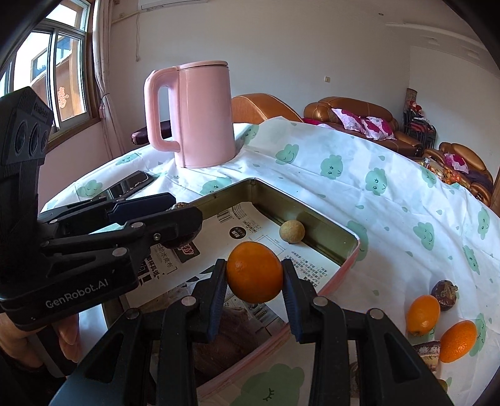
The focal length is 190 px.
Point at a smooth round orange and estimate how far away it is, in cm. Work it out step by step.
Location: (254, 271)
Edge pixels: (226, 272), (282, 272)
Apparent size = 282 - 226 = 56 px
Real size ≈ 3.1 cm
Depth = focal length × real size / apparent size = 190 × 3.1 / 56 = 10.5 cm
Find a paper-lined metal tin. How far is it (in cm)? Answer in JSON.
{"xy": [315, 215], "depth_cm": 17.8}
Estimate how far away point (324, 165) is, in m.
0.34
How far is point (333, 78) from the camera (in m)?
2.15
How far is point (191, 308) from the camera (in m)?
0.07
